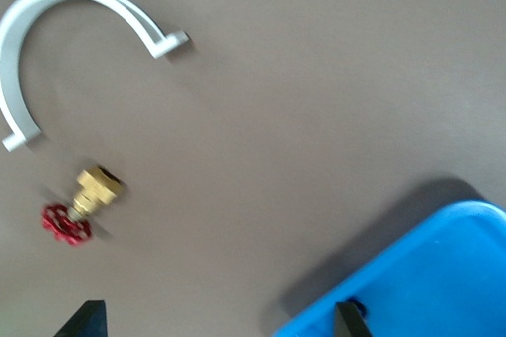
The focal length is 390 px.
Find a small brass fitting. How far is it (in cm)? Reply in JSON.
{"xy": [100, 186], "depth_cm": 35.9}
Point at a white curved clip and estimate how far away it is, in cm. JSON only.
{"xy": [25, 10], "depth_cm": 31.1}
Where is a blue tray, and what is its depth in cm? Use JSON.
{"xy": [461, 294], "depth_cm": 37.7}
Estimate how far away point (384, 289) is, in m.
0.385
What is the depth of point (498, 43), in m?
0.293
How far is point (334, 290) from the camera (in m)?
0.362
